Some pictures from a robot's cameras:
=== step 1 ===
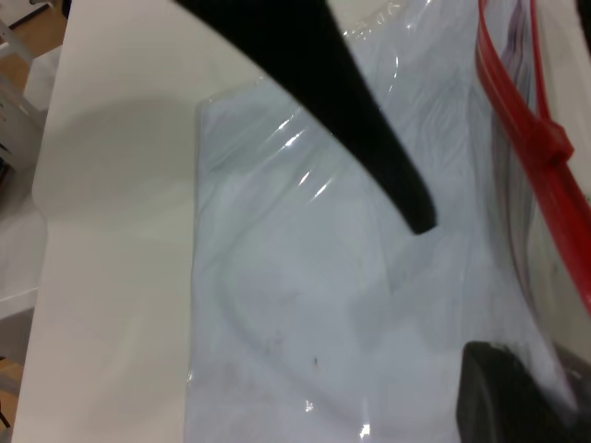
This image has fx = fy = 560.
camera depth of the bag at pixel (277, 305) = 27.9 cm.
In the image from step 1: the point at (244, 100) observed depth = 37.8 cm.
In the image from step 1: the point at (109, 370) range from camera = 30.3 cm.
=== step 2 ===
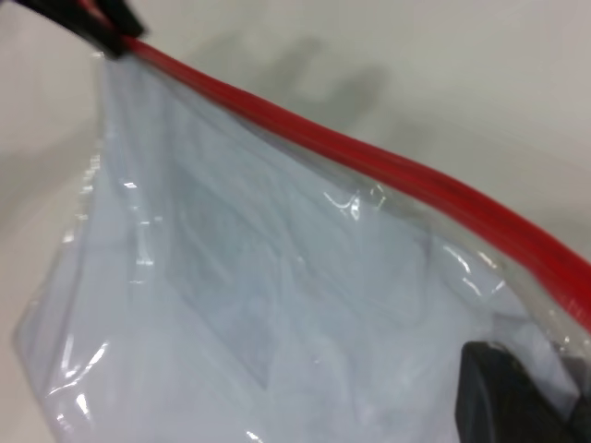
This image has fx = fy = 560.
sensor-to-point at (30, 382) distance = 33.1 cm.
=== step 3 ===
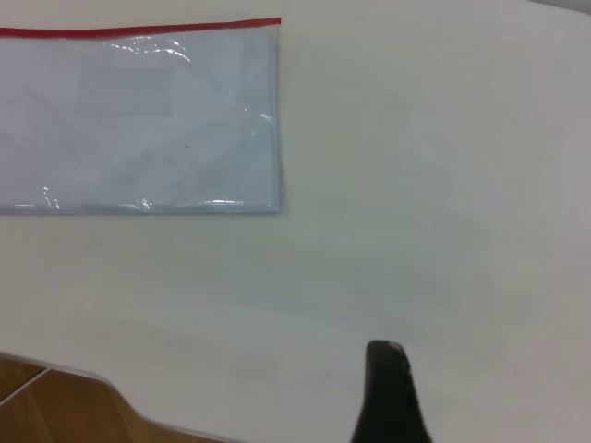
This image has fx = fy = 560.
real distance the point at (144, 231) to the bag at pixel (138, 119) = 12.7 cm.
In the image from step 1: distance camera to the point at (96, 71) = 49.1 cm.
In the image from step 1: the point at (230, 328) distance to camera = 28.3 cm.
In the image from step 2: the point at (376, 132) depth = 28.7 cm.
